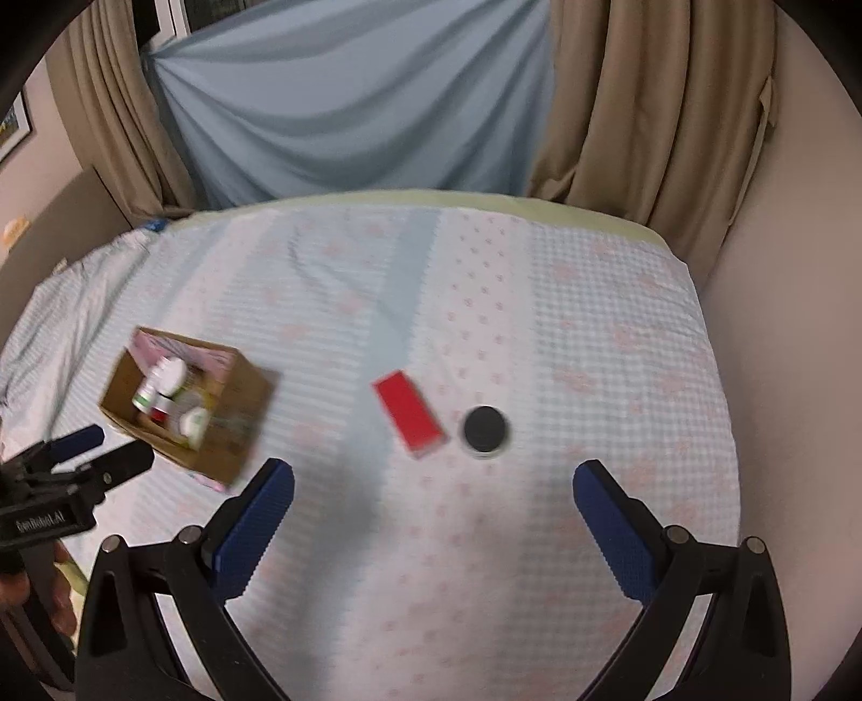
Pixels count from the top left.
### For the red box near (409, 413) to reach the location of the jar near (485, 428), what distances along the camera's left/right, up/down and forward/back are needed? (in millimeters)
84 mm right, 13 mm down, 22 mm back

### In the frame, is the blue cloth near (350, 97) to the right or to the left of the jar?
Left

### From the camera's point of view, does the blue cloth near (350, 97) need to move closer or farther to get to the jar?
Closer

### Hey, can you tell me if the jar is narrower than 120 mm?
Yes

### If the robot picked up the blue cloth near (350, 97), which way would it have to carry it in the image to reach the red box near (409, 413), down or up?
Down

